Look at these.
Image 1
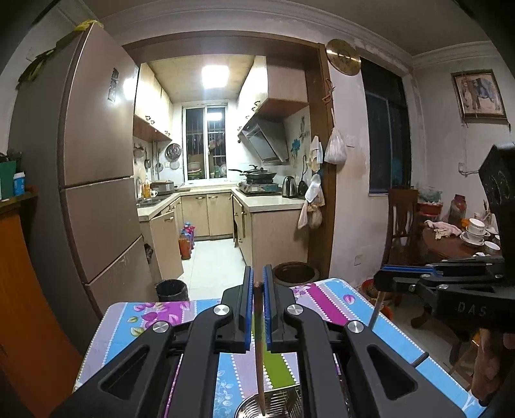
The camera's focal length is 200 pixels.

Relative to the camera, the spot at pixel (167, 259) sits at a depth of 1.66 m.
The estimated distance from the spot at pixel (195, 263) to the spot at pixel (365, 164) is 2.10 m.
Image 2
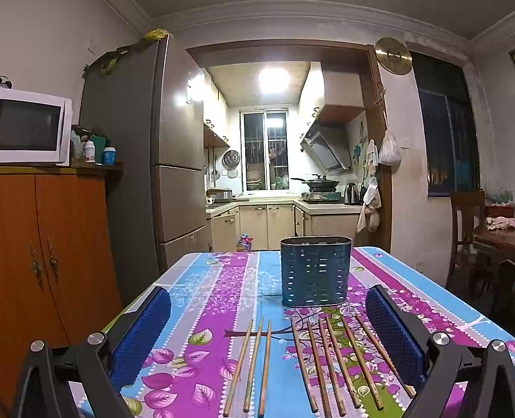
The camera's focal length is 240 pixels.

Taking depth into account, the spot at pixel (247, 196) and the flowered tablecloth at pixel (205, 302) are 3.26 m apart.
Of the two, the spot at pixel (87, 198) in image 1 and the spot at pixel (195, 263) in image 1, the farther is the spot at pixel (195, 263) in image 1.
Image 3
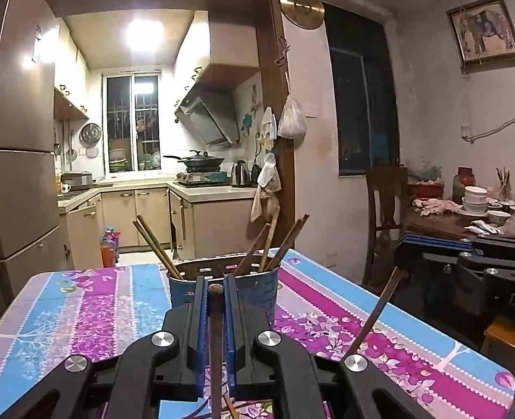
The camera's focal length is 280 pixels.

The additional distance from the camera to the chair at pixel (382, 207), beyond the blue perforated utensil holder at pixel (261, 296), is 1.64 m.
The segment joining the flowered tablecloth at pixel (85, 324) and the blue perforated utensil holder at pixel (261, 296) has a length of 0.33 m.
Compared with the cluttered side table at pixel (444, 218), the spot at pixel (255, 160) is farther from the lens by 0.95 m.
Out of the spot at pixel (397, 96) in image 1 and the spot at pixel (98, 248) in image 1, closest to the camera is the spot at pixel (98, 248) in image 1.
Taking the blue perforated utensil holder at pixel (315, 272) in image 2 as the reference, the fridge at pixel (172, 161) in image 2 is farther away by 0.63 m.
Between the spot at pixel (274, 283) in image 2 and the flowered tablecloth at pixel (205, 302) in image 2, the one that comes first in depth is the flowered tablecloth at pixel (205, 302) in image 2.
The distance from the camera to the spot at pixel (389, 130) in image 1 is 1.46 m.
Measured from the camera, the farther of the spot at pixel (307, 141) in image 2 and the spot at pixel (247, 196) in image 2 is the spot at pixel (247, 196) in image 2.
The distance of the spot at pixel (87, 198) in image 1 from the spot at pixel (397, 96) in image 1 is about 2.61 m.
